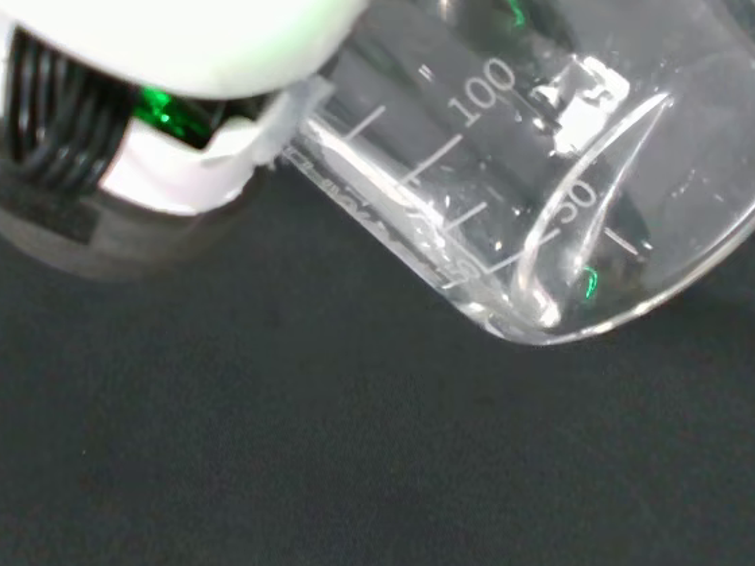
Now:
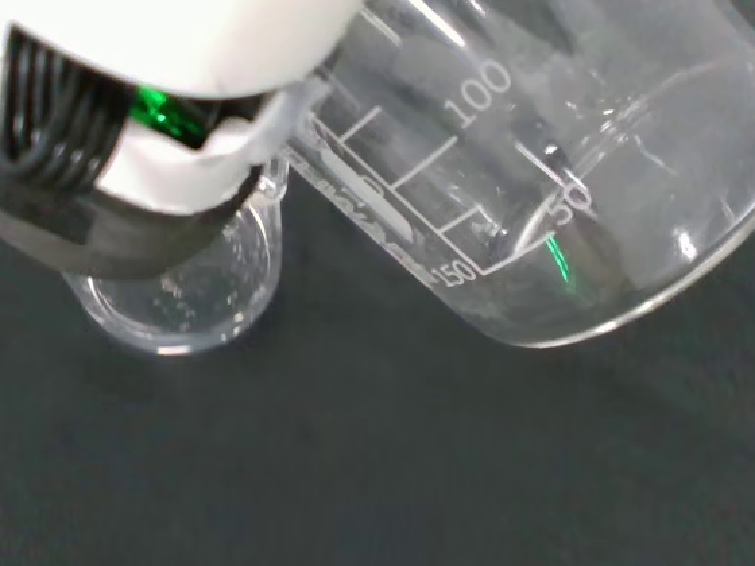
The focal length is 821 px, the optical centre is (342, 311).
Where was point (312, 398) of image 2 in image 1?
[277, 292]
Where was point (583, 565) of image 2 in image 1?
[556, 431]
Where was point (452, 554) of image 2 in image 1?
[431, 433]
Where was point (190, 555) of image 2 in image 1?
[169, 459]
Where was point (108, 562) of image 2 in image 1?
[83, 474]
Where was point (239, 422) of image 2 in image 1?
[204, 322]
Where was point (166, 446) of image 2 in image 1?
[130, 353]
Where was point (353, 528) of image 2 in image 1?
[332, 418]
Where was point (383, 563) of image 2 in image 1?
[365, 448]
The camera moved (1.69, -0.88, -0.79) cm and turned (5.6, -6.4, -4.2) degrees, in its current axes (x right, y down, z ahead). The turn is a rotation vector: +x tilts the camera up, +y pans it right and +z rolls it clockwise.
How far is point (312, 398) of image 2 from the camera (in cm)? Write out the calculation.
Match in image 1: (277, 292)
Lens distortion: small
With the camera's turn undone = (277, 292) rotated by (-5.6, 6.4, 4.2) degrees = (367, 371)
Disparity in x = 367 − 312 = 55 px
Pixels from centre = 367 − 342 = 25 px
Depth = (focal length × move right − pixels from centre × move ahead) ÷ disparity = (821 × 1.69 − 25 × (-0.79)) ÷ 55 = (1387.49 − (-19.75)) ÷ 55 = 1407.24 ÷ 55 = 25.6 cm
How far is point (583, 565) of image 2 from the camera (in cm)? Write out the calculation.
Match in image 1: (556, 431)
Lens distortion: small
With the camera's turn undone = (556, 431) rotated by (-5.6, 6.4, 4.2) degrees = (650, 540)
Disparity in x = 650 − 583 = 67 px
Pixels from centre = 650 − 342 = 308 px
Depth = (focal length × move right − pixels from centre × move ahead) ÷ disparity = (821 × 1.69 − 308 × (-0.79)) ÷ 67 = (1387.49 − (-243.32)) ÷ 67 = 1630.81 ÷ 67 = 24.3 cm
